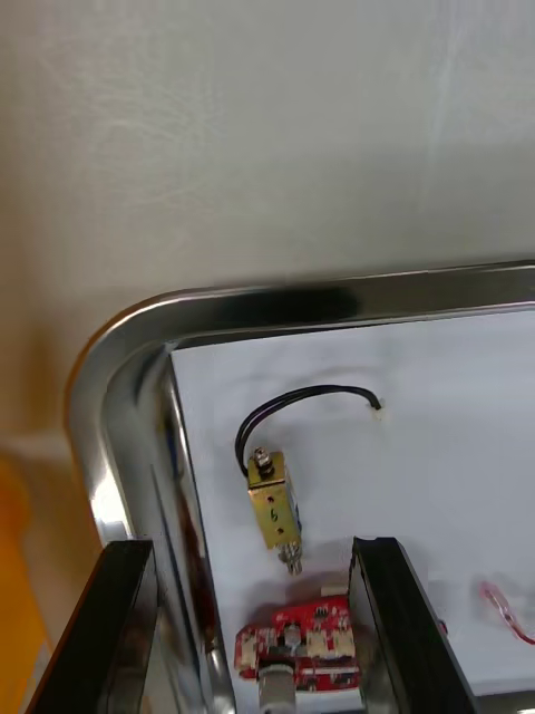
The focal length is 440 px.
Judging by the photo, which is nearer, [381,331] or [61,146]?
[61,146]

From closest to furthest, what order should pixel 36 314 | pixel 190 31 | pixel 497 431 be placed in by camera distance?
1. pixel 190 31
2. pixel 36 314
3. pixel 497 431

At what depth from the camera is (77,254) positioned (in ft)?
0.430

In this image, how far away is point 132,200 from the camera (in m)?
0.126

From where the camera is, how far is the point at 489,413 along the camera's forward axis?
6.24 inches

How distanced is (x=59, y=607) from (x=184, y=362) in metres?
0.128

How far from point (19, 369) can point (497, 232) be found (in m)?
0.160

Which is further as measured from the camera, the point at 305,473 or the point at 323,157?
the point at 305,473

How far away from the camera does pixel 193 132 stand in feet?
0.396

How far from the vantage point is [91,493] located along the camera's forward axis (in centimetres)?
12.7

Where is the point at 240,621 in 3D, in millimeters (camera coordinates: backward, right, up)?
(-191, -7, -121)

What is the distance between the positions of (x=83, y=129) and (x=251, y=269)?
2.38 inches

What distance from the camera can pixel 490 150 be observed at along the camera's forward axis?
127 millimetres

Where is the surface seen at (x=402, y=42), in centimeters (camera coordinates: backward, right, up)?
(-11.6, 3.9, 8.1)

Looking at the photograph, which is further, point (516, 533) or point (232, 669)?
point (232, 669)

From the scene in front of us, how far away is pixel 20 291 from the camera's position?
0.440 feet

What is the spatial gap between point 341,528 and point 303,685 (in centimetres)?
9.5

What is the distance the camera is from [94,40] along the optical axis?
0.366ft

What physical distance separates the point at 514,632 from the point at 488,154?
21.4 centimetres

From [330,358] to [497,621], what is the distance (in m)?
0.163

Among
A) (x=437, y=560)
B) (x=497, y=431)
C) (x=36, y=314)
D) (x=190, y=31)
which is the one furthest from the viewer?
(x=437, y=560)

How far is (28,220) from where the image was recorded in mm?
127

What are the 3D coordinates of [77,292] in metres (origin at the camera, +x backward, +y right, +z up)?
(-0.135, -0.056, 0.016)
